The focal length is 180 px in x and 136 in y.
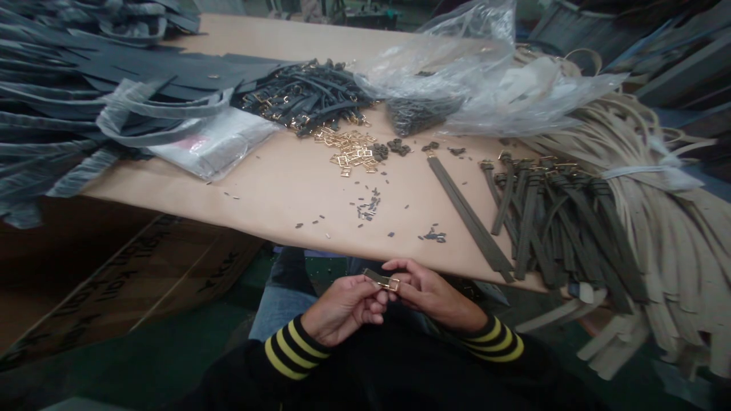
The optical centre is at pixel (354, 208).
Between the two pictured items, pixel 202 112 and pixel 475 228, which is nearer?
pixel 475 228

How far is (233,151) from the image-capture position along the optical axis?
0.364 metres

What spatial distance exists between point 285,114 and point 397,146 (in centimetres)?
26.8

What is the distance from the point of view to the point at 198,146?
331 mm

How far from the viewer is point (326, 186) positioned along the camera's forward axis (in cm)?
34.8

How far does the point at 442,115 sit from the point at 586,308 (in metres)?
0.516

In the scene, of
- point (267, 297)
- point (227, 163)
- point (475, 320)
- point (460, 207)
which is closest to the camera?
point (475, 320)

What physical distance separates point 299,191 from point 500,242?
0.363m

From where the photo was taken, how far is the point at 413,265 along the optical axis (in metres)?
0.244

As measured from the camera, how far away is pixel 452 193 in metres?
0.343

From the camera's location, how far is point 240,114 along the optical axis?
390mm

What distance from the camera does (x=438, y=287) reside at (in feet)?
0.689

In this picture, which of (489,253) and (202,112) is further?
(202,112)

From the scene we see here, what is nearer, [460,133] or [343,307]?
[343,307]

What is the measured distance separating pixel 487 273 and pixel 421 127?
1.347 feet

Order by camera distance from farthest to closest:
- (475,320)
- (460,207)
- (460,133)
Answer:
(460,133) → (460,207) → (475,320)

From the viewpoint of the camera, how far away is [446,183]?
35.6 centimetres

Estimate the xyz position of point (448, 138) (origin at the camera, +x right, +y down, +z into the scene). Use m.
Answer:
(0.225, -0.223, 0.432)

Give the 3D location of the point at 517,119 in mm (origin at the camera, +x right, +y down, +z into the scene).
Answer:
(351, -253, 388)

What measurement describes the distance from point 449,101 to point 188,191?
0.601 meters

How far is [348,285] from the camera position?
235mm

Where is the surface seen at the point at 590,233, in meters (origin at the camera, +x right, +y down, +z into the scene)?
(0.361, 0.051, 0.277)

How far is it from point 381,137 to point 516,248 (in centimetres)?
38.7
